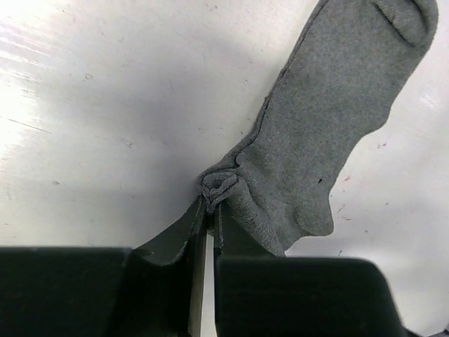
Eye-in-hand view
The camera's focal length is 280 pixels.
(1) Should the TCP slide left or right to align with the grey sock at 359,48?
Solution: Right.
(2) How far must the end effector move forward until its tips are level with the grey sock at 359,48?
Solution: 72 millimetres.
